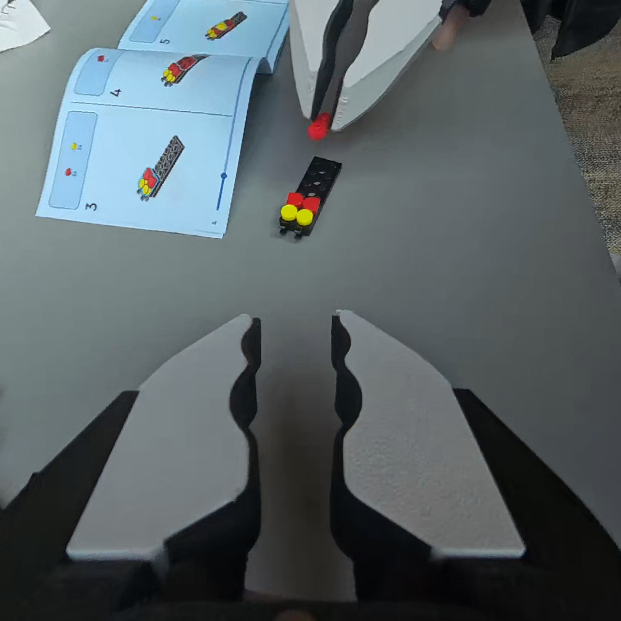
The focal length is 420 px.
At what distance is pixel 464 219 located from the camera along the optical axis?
0.724ft

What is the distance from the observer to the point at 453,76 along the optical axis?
0.272 metres

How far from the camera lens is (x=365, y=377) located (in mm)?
97

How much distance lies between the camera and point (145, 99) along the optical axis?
23.6 centimetres

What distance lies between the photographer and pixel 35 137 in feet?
0.826

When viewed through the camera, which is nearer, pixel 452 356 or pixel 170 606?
pixel 170 606

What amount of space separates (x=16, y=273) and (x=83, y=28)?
19.3 centimetres

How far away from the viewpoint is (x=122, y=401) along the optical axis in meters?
0.087

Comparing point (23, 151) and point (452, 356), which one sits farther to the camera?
point (23, 151)

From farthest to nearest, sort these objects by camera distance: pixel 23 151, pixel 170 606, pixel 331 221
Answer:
1. pixel 23 151
2. pixel 331 221
3. pixel 170 606

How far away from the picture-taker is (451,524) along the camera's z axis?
0.210 ft

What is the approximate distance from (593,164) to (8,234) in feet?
4.593

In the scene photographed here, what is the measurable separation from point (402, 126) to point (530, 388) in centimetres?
16.0

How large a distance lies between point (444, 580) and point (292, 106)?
0.258 metres

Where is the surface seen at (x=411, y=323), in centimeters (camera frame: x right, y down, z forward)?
(4.5, 0.7, 19.4)

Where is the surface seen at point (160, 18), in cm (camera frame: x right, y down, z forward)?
(-10.1, -19.3, 30.0)

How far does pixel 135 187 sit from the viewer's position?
8.86 inches

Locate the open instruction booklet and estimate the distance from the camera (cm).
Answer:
(166, 126), 23.2 cm
